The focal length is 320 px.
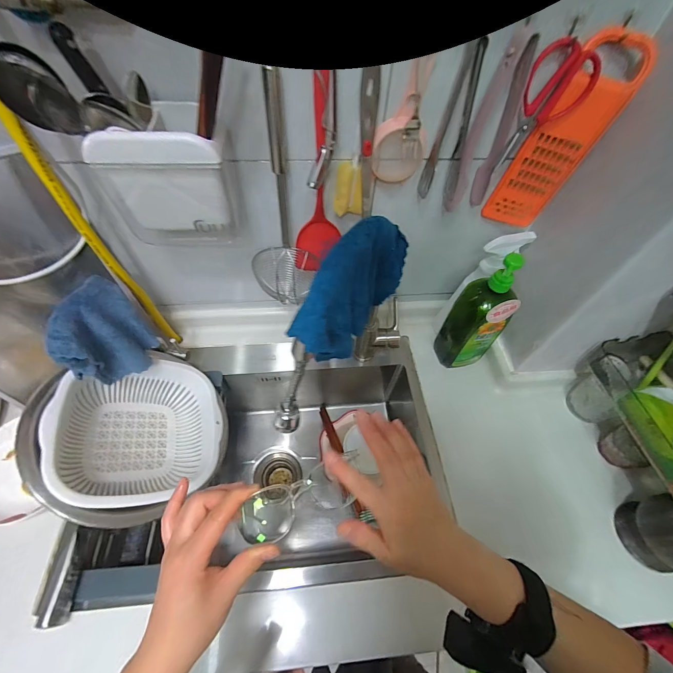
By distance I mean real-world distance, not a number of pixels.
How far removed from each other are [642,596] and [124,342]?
0.917 metres

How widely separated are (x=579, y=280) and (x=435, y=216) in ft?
0.809

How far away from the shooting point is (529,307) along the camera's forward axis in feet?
1.936

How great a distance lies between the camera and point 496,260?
0.582m

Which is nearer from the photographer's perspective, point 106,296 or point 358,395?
point 106,296

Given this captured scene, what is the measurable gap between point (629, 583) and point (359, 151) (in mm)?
790

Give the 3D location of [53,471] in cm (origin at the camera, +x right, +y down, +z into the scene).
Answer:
(-38.4, 18.4, 42.9)

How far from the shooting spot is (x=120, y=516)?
18.35 inches

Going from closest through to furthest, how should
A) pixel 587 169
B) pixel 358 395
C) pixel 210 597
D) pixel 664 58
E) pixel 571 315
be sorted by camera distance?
pixel 210 597 < pixel 664 58 < pixel 587 169 < pixel 571 315 < pixel 358 395

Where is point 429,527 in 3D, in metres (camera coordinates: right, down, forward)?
(0.086, 0.176, 0.294)

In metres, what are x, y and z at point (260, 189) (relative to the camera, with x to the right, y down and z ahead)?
(-0.119, -0.231, 0.501)

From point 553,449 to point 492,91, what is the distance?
2.002ft

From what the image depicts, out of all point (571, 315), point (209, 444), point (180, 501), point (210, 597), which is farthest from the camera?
point (209, 444)

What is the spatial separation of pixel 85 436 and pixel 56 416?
8.7cm

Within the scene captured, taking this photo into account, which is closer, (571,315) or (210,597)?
(210,597)

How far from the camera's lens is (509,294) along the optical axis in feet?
1.818

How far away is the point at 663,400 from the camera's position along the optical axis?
18.16 inches

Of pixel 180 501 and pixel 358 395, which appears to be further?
pixel 358 395

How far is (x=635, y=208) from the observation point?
1.352 ft

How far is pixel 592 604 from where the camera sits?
20.97 inches

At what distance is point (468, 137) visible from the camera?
1.443 ft

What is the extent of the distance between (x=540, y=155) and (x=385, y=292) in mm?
303

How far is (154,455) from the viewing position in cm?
58.2
